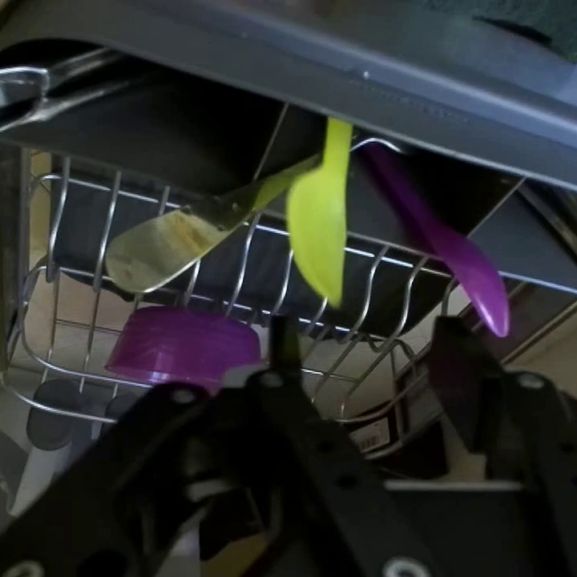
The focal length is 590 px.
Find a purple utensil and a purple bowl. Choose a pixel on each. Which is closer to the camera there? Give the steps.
Purple utensil: at (448, 244), depth: about 24.1 cm
Purple bowl: at (183, 344), depth: about 39.7 cm
Comparison: 24.1 < 39.7
Closer: purple utensil
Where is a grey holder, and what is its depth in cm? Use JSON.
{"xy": [348, 85], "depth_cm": 20.8}
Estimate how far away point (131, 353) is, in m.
0.406
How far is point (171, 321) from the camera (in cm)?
41.0
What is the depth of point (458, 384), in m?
0.146
